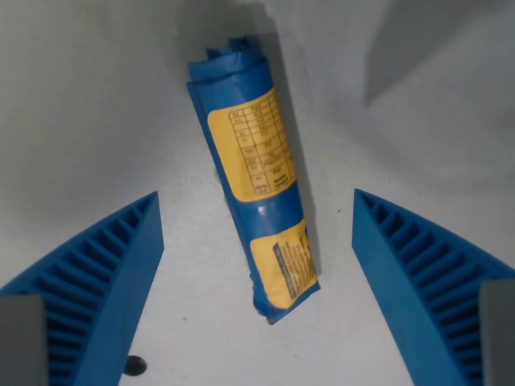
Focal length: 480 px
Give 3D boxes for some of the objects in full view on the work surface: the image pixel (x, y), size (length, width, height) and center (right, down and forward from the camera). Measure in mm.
- blue rolled plastic packet: [232, 92], [147, 38, 28], [1, -2, 251] mm

